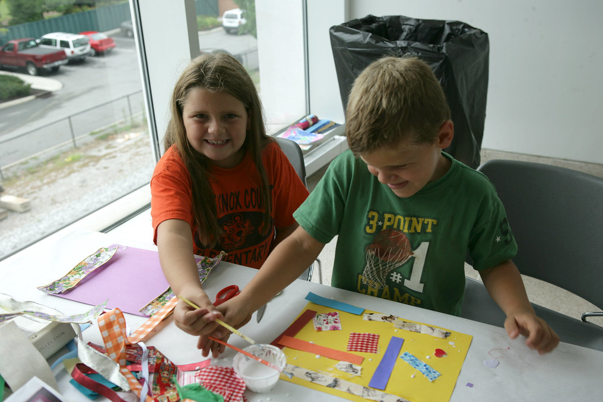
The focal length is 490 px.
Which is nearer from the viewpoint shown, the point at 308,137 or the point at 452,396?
the point at 452,396

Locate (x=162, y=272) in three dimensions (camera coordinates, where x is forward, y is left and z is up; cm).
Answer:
(111, 31, -16)

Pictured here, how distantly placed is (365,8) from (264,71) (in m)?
0.92

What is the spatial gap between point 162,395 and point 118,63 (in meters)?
1.71

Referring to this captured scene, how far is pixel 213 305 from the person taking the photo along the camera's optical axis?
0.95 meters

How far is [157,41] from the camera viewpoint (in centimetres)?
212

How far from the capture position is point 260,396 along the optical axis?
0.80 m

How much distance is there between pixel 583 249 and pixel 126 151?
1.87 m

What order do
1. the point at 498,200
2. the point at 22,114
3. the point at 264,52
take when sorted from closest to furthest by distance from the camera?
the point at 498,200 < the point at 22,114 < the point at 264,52

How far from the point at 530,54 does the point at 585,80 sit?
363mm

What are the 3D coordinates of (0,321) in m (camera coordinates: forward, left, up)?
(0.91, 0.56, -0.22)

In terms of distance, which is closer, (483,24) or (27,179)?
(27,179)

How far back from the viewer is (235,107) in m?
1.23

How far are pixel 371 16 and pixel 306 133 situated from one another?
0.92m

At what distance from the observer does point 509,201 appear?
4.46ft

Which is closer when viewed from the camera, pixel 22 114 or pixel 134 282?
pixel 134 282

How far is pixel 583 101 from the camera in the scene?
3.12 metres

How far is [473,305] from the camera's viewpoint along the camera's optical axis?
1378 millimetres

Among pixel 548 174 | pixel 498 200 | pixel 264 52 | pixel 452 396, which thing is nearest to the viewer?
pixel 452 396

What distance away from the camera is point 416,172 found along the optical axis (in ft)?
3.10

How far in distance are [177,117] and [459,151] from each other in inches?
58.0

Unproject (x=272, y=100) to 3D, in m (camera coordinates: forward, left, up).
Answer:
(3.27, 0.19, 0.66)

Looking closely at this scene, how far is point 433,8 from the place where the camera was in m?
3.29
